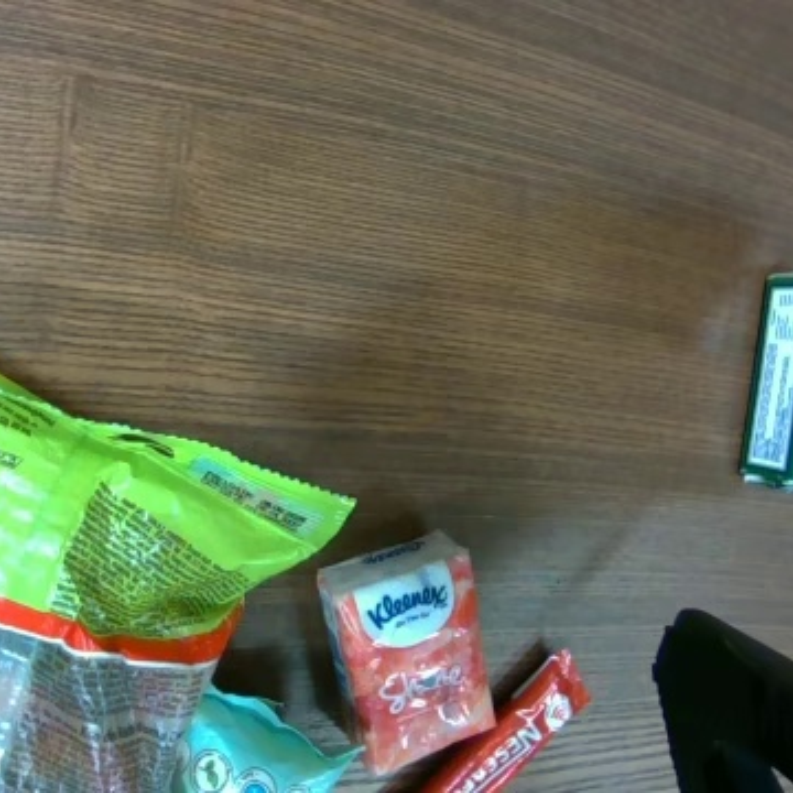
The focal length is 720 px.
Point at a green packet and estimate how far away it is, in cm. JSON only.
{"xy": [45, 520], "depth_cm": 18.3}
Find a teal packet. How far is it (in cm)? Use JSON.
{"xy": [250, 756], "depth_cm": 23.2}
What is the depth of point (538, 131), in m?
0.28
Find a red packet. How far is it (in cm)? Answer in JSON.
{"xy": [397, 593], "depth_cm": 24.3}
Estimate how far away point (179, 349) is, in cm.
23.5
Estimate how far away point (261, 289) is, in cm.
24.3
